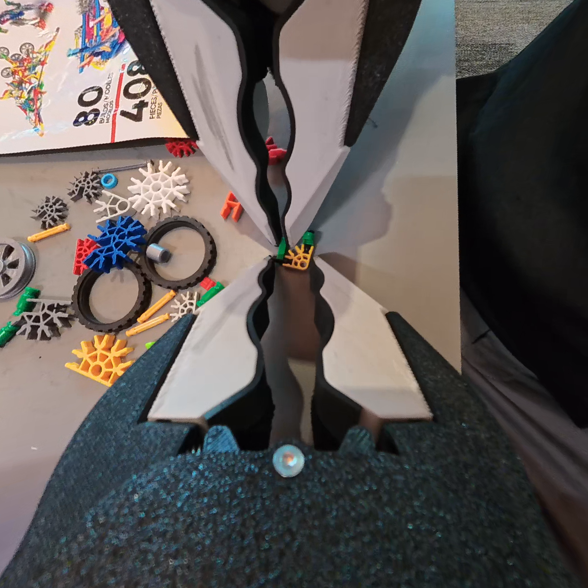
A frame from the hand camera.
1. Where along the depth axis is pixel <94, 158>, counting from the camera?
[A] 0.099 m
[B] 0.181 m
[B] 0.181 m
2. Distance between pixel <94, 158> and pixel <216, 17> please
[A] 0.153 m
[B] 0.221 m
[A] 0.153 m
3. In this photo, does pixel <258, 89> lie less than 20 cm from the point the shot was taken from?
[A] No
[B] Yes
[B] Yes
